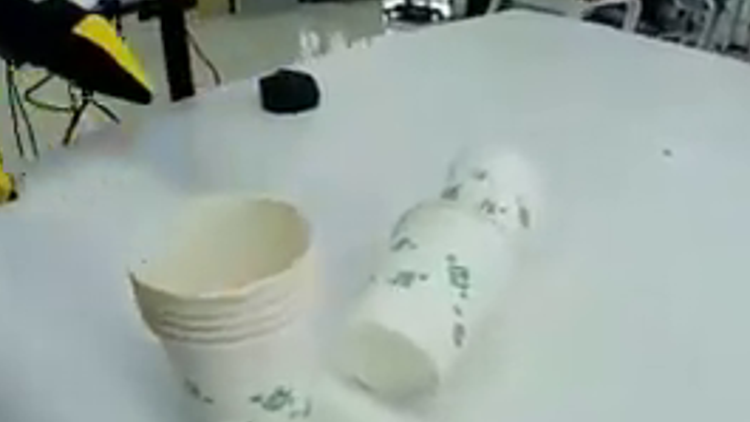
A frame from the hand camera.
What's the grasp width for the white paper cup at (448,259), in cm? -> Looks like 5.6 centimeters.
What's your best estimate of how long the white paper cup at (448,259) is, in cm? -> About 10.2 centimeters, I think.
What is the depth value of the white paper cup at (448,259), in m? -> The white paper cup at (448,259) sits about 0.288 meters away.
